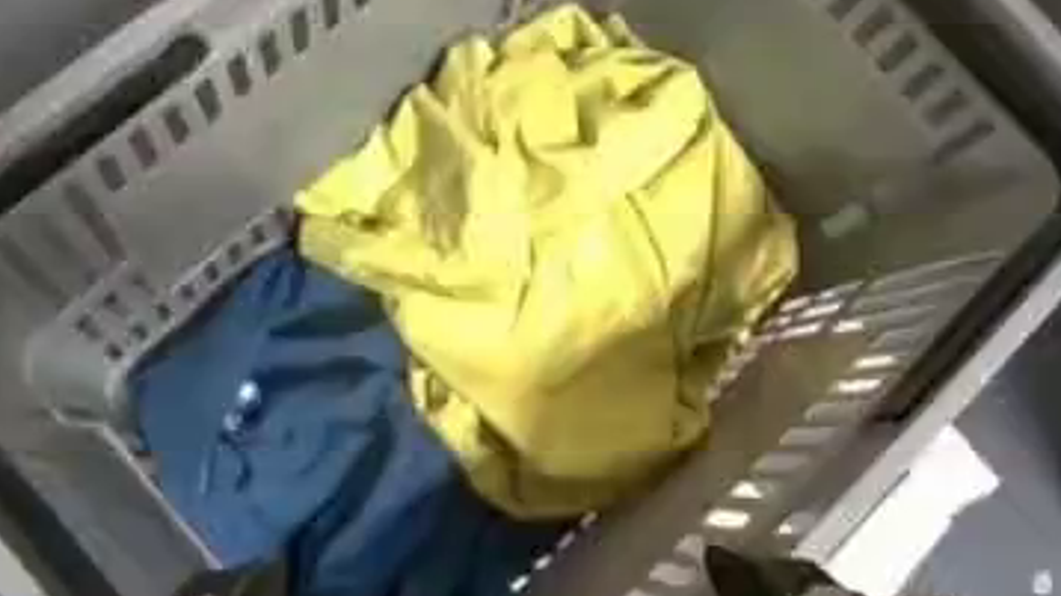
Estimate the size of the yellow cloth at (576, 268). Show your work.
Actual size ≈ 22.2 cm
Endpoints: (436, 77), (698, 433)
Size in pixels = sqrt((698 - 436)^2 + (433 - 77)^2) = 442 px
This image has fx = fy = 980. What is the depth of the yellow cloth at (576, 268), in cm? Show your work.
Distance = focal length * actual size / size in pixels = 980 * 22.2 / 442 = 49.2 cm
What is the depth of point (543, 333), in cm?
48.5
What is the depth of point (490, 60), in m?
0.52
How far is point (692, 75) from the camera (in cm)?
52.4
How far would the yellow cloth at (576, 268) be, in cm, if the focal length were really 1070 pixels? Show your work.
Distance = focal length * actual size / size in pixels = 1070 * 22.2 / 442 = 53.7 cm
